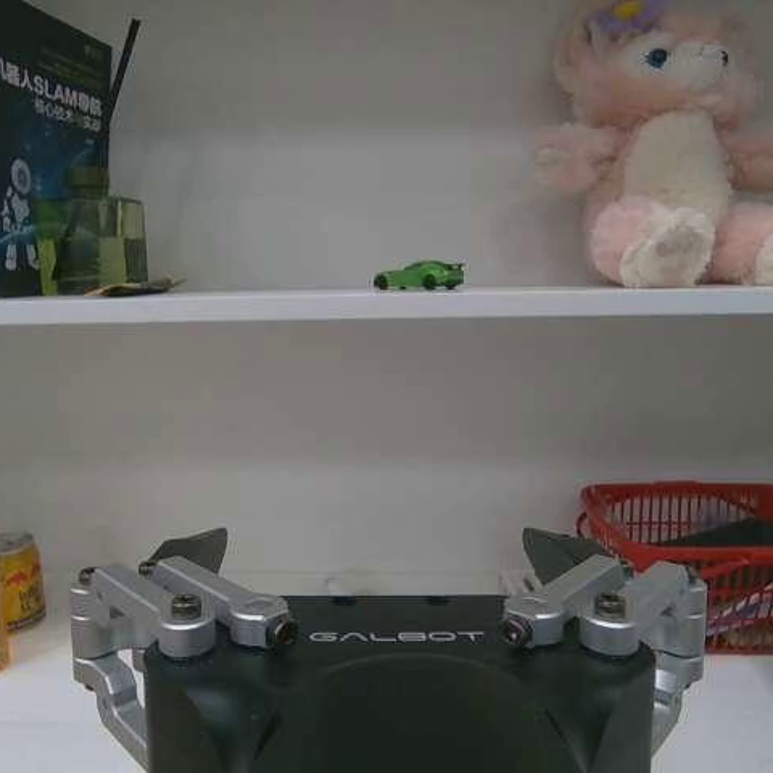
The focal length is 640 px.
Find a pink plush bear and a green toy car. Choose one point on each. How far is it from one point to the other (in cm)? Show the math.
Pink plush bear: at (661, 84), depth: about 55.3 cm
Green toy car: at (429, 274), depth: about 53.1 cm
Offset across the image: about 27.0 cm
Depth offset = 55.3 - 53.1 = 2.2 cm
Distance = sqrt(offset across the image^2 + depth offset^2) = sqrt(27.0^2 + 2.2^2) = 27.1 cm
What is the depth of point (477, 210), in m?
0.68
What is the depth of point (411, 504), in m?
0.75
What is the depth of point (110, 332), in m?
0.73
